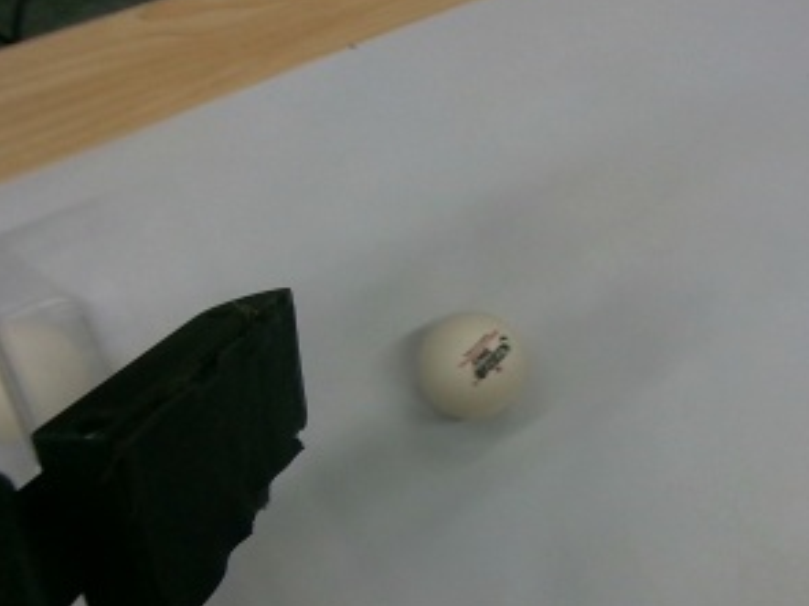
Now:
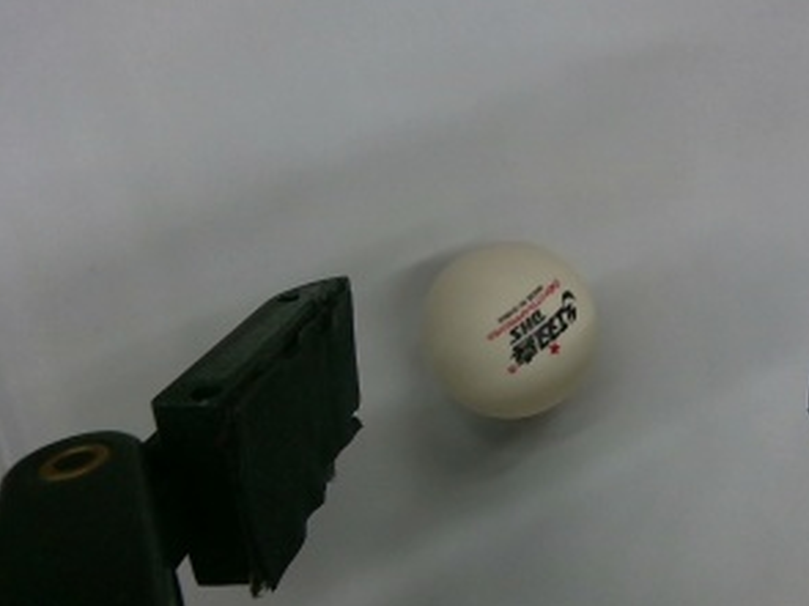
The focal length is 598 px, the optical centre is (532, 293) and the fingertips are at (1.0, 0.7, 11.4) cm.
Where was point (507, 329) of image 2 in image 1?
[470, 360]
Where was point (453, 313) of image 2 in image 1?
[437, 355]
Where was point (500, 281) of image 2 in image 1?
[463, 333]
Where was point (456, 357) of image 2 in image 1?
[439, 381]
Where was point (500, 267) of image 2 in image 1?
[462, 326]
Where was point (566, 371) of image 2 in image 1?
[508, 383]
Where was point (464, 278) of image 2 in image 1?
[441, 335]
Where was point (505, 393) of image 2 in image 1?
[470, 400]
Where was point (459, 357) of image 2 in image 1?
[440, 381]
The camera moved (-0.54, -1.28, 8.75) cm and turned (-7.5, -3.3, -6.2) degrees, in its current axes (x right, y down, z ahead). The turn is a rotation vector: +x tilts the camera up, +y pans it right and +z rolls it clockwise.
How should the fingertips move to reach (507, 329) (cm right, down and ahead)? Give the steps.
Match in image 1: (470, 360)
Lens distortion: small
Corrected for the turn = (470, 360) rotated by (7.5, 3.3, 6.2) degrees = (502, 276)
Disparity in y = 276 - 329 = -53 px
Pixels from centre = 276 - 293 = -17 px
Depth = (focal length · move down - pixels from centre · move ahead) / disparity = (598 · (-1.28) - (-17) · 8.75) / (-53) = (-765.44 - (-148.75)) / (-53) = -616.69 / (-53) = 11.6 cm
Right of the camera = (x - centre x) · depth / focal length = (507 - 532) · 11.6 / 598 = -0.5 cm
Down from the camera = (y - centre y) · depth / focal length = (329 - 293) · 11.6 / 598 = 0.7 cm
From the fingertips = (right, down, depth) - fingertips = (-0.5, 0.7, 11.6) - (1.0, 0.7, 11.4) = (-1.5, 0.0, 0.2) cm
Is that point where the fingertips would close? yes
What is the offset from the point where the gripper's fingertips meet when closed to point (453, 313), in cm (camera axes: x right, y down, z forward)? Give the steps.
Match in image 1: (437, 355)
Lens distortion: small
Corrected for the turn = (437, 355) rotated by (7.5, 3.3, 6.2) degrees = (470, 268)
Disparity in y = 268 - 313 = -45 px
Pixels from centre = 268 - 293 = -25 px
Depth = (focal length · move down - pixels from centre · move ahead) / disparity = (598 · (-1.28) - (-25) · 8.75) / (-45) = (-765.44 - (-218.75)) / (-45) = -546.69 / (-45) = 12.1 cm
Right of the camera = (x - centre x) · depth / focal length = (453 - 532) · 12.1 / 598 = -1.6 cm
Down from the camera = (y - centre y) · depth / focal length = (313 - 293) · 12.1 / 598 = 0.4 cm
From the fingertips = (right, down, depth) - fingertips = (-1.6, 0.4, 12.1) - (1.0, 0.7, 11.4) = (-2.6, -0.3, 0.7) cm
Is that point where the fingertips would close? maybe
